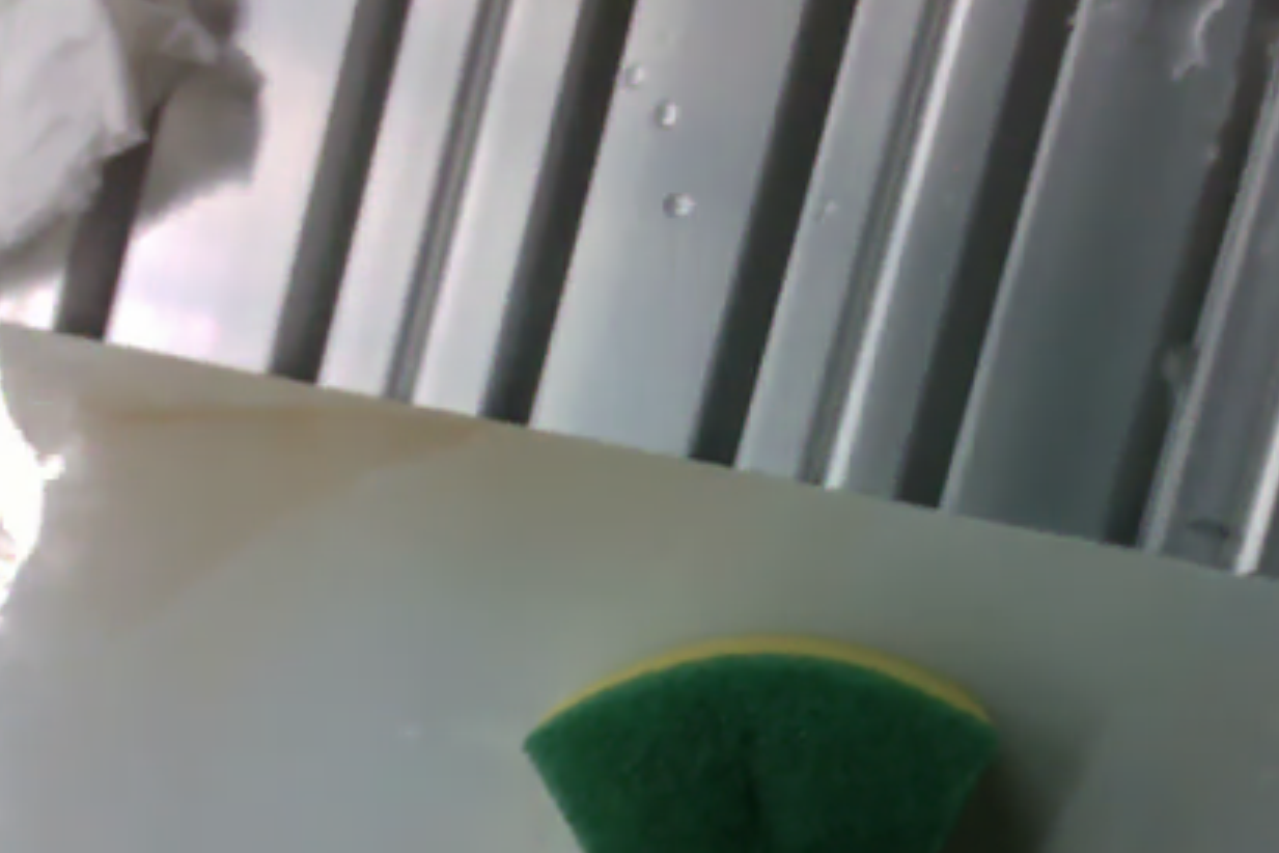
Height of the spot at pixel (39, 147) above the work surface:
16 mm.
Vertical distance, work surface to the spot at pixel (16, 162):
15 mm.
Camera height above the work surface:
265 mm.
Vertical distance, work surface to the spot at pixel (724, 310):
0 mm.
